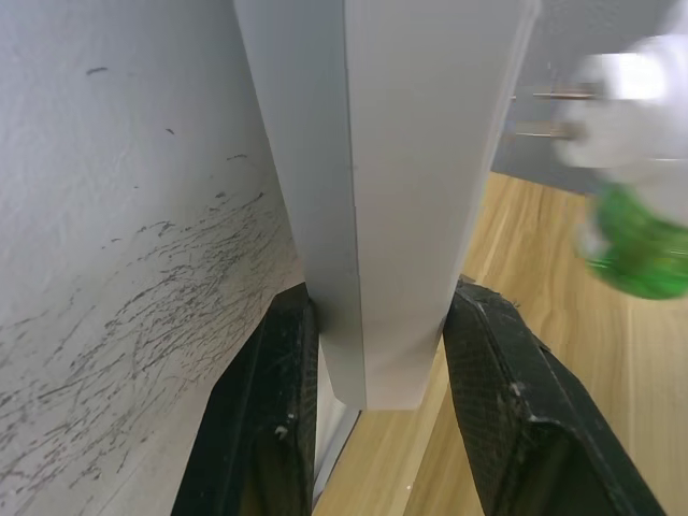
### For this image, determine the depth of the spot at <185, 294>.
10.8 cm.

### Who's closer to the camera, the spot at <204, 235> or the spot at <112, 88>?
The spot at <112, 88>.

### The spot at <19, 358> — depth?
7.5 cm.

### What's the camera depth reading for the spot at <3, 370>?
7.4 cm.

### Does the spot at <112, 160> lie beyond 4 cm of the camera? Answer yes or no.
Yes.

